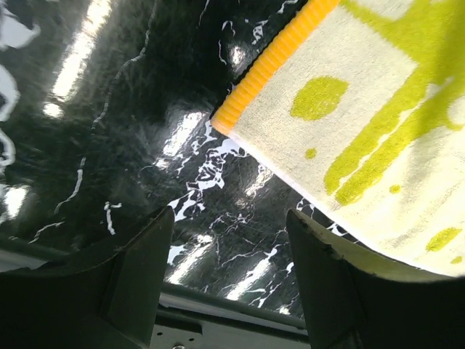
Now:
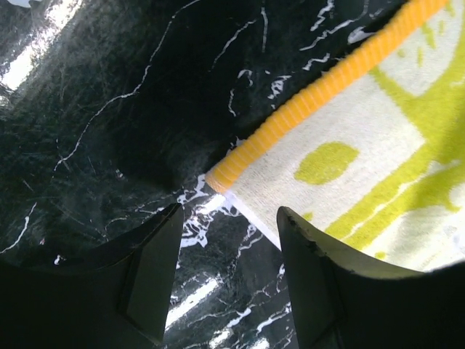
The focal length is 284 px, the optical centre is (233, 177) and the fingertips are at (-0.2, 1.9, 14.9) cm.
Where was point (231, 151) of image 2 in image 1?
[228, 96]
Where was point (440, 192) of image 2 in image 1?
[439, 112]
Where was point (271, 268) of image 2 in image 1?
[287, 206]
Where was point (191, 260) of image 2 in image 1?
[213, 201]
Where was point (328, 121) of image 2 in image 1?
[310, 56]
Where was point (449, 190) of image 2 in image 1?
[446, 108]
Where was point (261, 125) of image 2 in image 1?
[250, 69]
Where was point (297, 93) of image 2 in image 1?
[277, 35]
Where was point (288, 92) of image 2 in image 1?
[268, 36]
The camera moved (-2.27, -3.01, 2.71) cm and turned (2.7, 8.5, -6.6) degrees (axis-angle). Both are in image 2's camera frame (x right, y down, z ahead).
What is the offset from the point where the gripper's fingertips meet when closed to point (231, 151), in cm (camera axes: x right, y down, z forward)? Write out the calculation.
Same point in image 1: (228, 96)
Lens distortion: small
Corrected for the turn = (228, 96) rotated by (-2.7, -8.5, 6.6) degrees = (194, 107)
Disparity in y = 107 - 151 = -44 px
Pixels from centre = 107 - 177 = -70 px
Depth = (focal length * move down - pixels from centre * move ahead) / disparity = (284 * (-3.01) - (-70) * 2.71) / (-44) = (-854.84 - (-189.7)) / (-44) = -665.14 / (-44) = 15.1 cm
Right of the camera = (x - centre x) * depth / focal length = (231 - 233) * 15.1 / 284 = -0.1 cm
Down from the camera = (y - centre y) * depth / focal length = (151 - 177) * 15.1 / 284 = -1.4 cm
From the fingertips = (right, down, depth) - fingertips = (-0.1, -1.4, 15.1) - (-0.2, 1.9, 14.9) = (0.1, -3.3, 0.2) cm
Between the fingers? no
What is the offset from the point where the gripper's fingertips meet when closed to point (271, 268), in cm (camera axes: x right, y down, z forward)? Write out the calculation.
Same point in image 1: (287, 206)
Lens distortion: small
Corrected for the turn = (287, 206) rotated by (-2.7, -8.5, 6.6) degrees = (240, 223)
Disparity in y = 223 - 268 = -45 px
Pixels from centre = 223 - 177 = 46 px
Depth = (focal length * move down - pixels from centre * move ahead) / disparity = (284 * (-3.01) - 46 * 2.71) / (-45) = (-854.84 - 124.66) / (-45) = -979.5 / (-45) = 21.8 cm
Right of the camera = (x - centre x) * depth / focal length = (271 - 233) * 21.8 / 284 = 2.9 cm
Down from the camera = (y - centre y) * depth / focal length = (268 - 177) * 21.8 / 284 = 7.0 cm
From the fingertips = (right, down, depth) - fingertips = (2.9, 7.0, 21.8) - (-0.2, 1.9, 14.9) = (3.1, 5.1, 6.9) cm
Between the fingers? no
